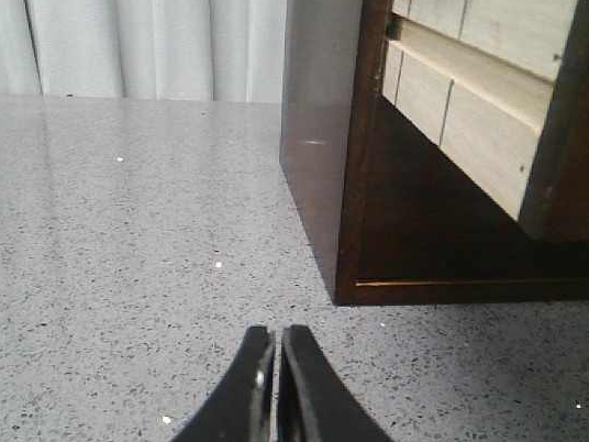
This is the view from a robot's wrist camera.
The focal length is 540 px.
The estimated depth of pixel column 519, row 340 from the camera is 0.279 m.
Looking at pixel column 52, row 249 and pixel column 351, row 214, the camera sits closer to pixel column 351, row 214.
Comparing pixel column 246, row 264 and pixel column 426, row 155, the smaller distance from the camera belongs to pixel column 426, row 155.
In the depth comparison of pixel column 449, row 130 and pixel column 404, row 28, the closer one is pixel column 449, row 130.
